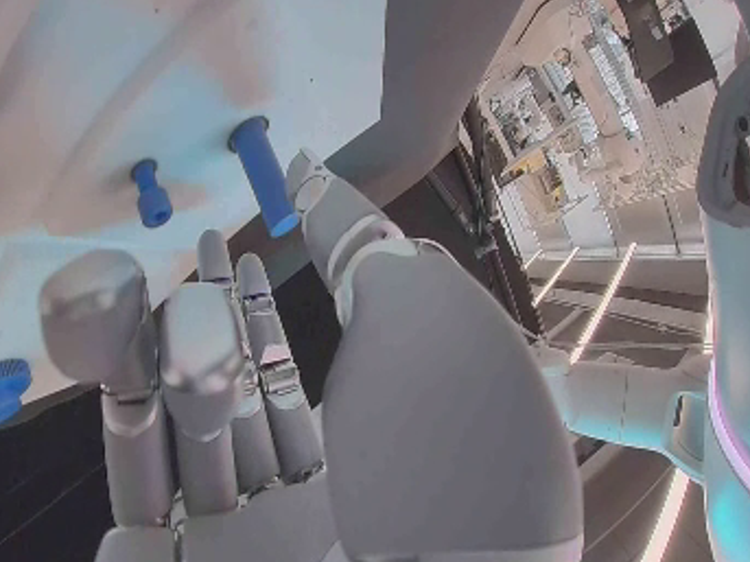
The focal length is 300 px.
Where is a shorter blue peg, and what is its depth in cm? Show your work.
Position in the image: (149, 191)
Opposite edges: (146, 159), (158, 226)
Apparent span = √((158 - 146)² + (226 - 159)²) = 68 px
Actual span ≈ 2.3 cm
Distance from the camera = focal length × actual span / apparent span = 300 × 2.3 / 68 = 10.1 cm
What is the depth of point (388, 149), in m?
0.308
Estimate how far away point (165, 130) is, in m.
0.094
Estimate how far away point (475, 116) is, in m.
0.519
